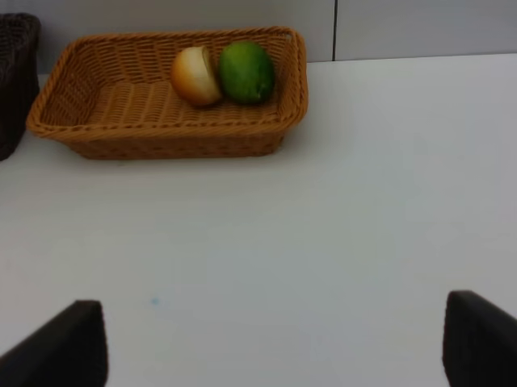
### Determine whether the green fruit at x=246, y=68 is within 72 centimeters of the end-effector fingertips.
Yes.

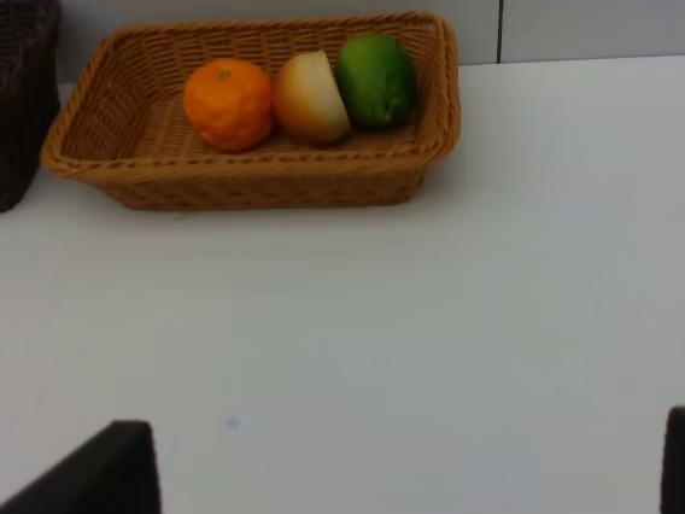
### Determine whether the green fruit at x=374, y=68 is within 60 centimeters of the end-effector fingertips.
Yes.

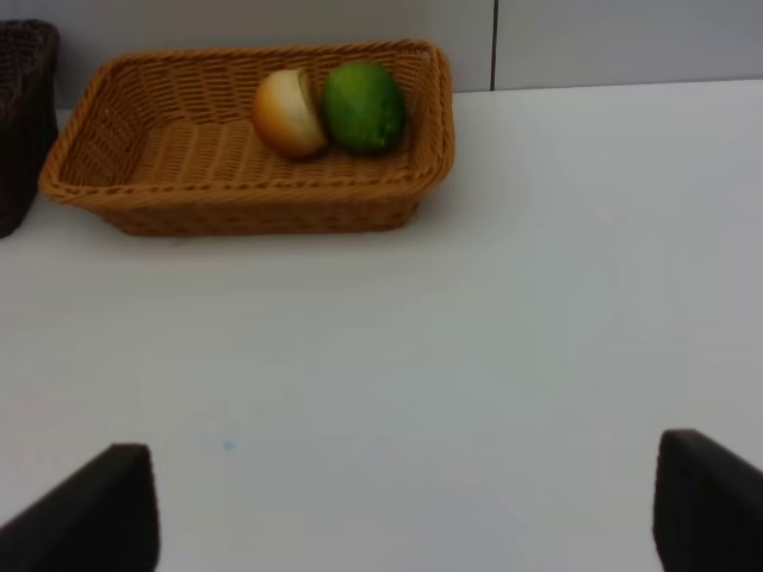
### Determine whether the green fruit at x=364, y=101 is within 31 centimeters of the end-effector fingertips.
No.

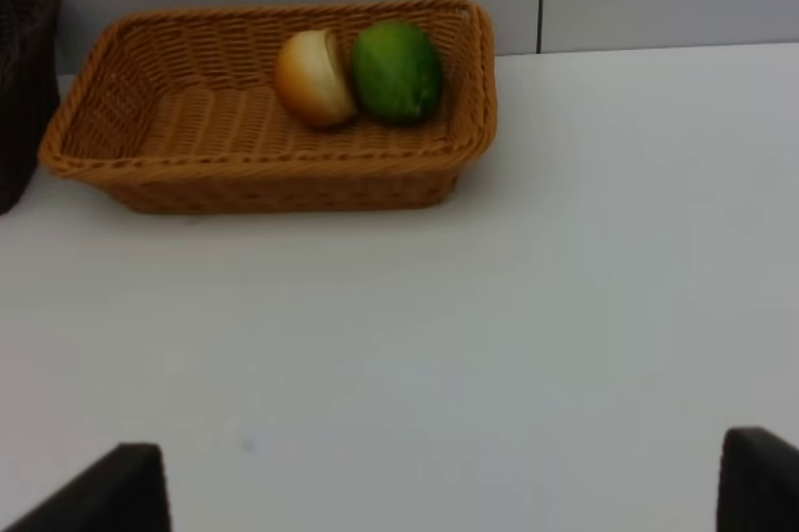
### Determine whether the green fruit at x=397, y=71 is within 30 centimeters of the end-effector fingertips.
No.

